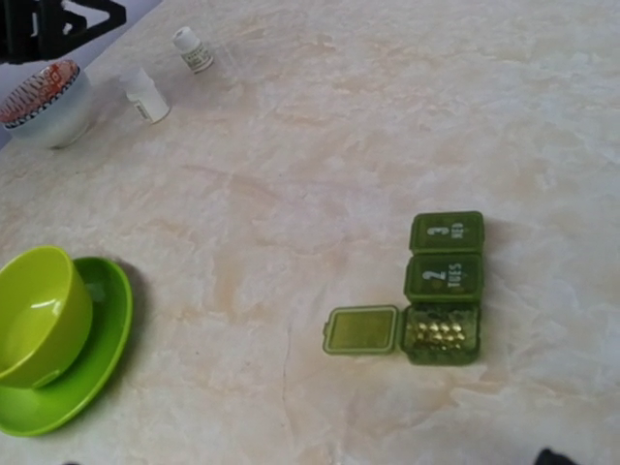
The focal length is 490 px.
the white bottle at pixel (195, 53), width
Approximately 2.7 centimetres
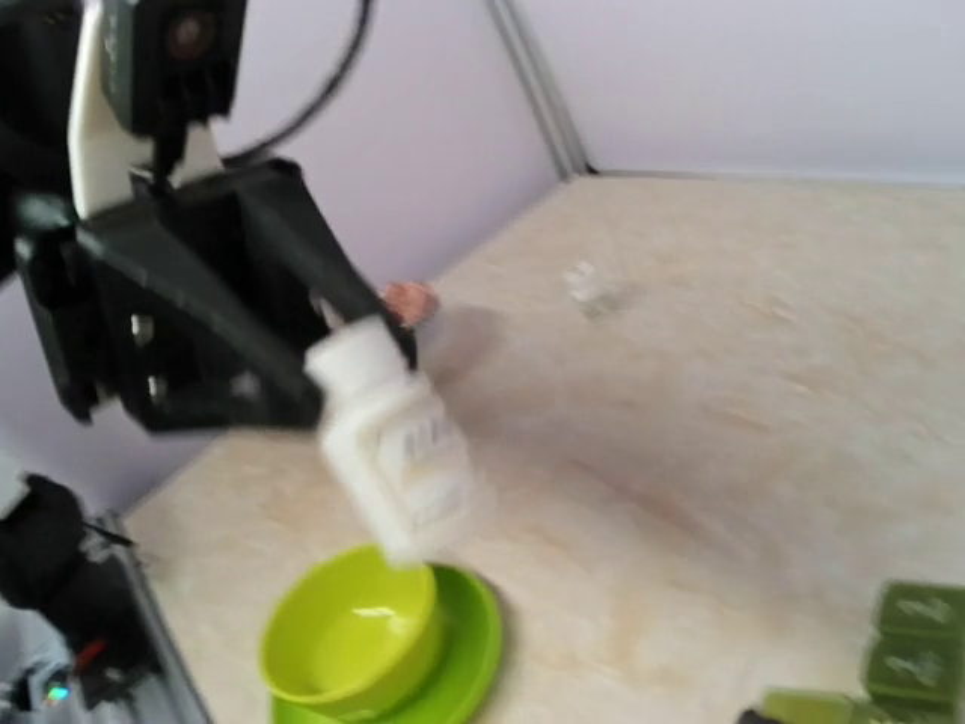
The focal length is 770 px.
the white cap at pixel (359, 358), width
Approximately 2.3 centimetres
